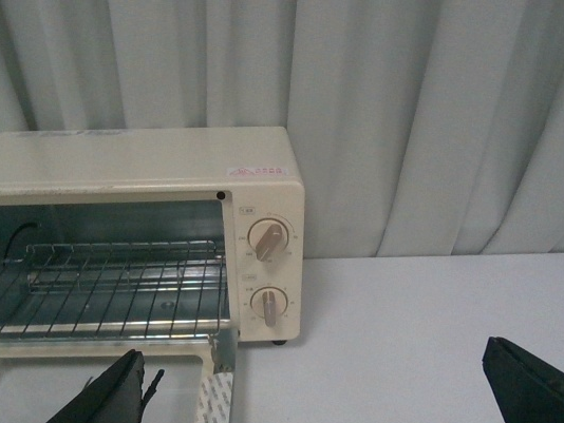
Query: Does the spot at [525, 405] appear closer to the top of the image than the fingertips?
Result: No.
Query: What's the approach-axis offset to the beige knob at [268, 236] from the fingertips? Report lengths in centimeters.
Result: 23.3cm more.
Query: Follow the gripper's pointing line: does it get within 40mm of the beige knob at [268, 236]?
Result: No.
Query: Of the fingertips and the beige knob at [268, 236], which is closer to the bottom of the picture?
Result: The fingertips are nearer the bottom of the picture than the beige knob at [268, 236].
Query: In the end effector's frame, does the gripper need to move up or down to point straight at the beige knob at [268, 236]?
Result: You'd move down.
